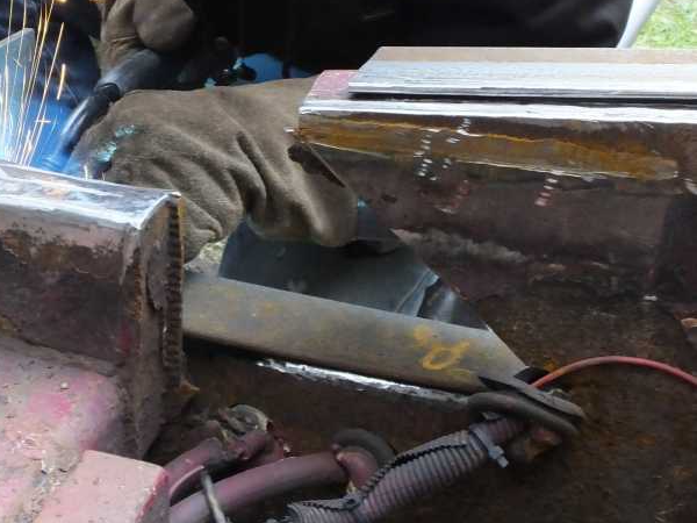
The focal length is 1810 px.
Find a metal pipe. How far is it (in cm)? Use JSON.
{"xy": [343, 334], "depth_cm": 119.5}
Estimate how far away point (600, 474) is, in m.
1.090
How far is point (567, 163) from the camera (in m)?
1.001
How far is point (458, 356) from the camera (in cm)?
116.4
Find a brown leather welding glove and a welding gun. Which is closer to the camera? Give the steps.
Brown leather welding glove: at (222, 162), depth ~ 127.9 cm
Welding gun: at (146, 79), depth ~ 149.9 cm
Comparison: 127.9 < 149.9
Closer: brown leather welding glove
